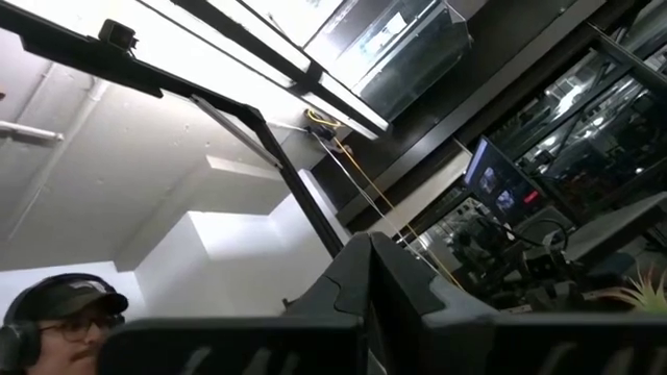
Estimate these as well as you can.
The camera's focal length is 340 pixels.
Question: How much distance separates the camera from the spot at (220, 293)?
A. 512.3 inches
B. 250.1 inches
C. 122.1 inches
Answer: C. 122.1 inches

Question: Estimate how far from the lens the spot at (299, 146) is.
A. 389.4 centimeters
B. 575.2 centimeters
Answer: A. 389.4 centimeters

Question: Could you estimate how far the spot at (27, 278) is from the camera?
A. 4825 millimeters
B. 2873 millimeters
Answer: B. 2873 millimeters

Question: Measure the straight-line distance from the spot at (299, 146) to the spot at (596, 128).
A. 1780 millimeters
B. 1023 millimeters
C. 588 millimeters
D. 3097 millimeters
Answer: D. 3097 millimeters

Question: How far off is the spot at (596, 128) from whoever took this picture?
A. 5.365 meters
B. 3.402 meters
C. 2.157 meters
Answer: B. 3.402 meters

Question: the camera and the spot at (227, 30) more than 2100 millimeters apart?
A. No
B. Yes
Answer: A. No

